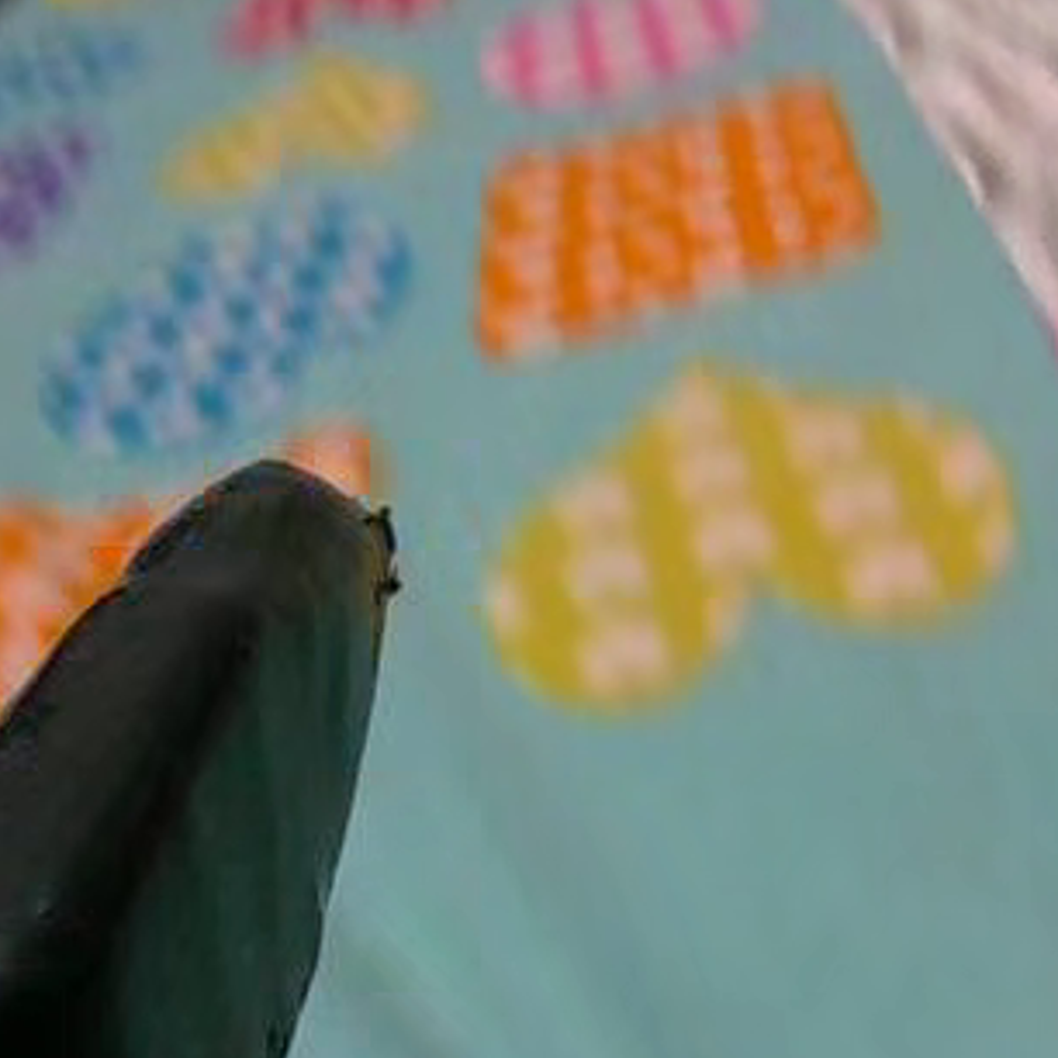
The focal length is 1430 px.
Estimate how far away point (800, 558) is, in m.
0.34
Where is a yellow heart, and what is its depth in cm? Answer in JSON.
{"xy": [755, 530], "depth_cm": 35.0}
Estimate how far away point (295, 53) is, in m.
0.71
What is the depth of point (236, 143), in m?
0.64
